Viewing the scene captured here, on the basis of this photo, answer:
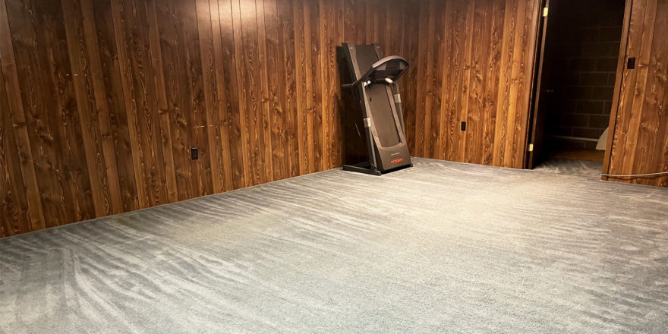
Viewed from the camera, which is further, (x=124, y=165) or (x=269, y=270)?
(x=124, y=165)

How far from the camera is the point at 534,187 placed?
3.83 metres

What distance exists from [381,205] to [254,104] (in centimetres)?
154

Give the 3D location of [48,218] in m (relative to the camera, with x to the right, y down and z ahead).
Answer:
(-2.01, 0.36, 2.91)

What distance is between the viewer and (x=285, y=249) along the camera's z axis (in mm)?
2525

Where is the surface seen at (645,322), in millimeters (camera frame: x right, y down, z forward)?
(1305, 653, 1735)

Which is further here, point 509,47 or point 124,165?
point 509,47

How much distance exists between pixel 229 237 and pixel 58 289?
0.95 metres

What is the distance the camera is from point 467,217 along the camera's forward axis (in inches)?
120

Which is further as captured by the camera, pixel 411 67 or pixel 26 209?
pixel 411 67

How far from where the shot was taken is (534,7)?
13.7 ft

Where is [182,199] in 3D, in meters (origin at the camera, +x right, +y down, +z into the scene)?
(-1.30, 0.28, 3.56)

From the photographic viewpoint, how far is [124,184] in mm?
3225

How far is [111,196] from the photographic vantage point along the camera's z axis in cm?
318

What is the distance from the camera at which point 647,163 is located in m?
3.75

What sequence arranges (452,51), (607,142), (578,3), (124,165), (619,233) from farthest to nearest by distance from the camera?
(578,3) → (452,51) → (607,142) → (124,165) → (619,233)

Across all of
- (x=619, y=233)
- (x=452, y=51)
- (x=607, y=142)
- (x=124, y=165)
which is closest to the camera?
(x=619, y=233)

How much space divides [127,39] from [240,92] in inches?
39.7

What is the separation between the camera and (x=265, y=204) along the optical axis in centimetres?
344

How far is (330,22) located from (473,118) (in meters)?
1.96

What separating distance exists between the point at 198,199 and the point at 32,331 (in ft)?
6.28

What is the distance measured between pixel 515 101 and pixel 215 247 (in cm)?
351

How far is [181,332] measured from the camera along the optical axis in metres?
1.72
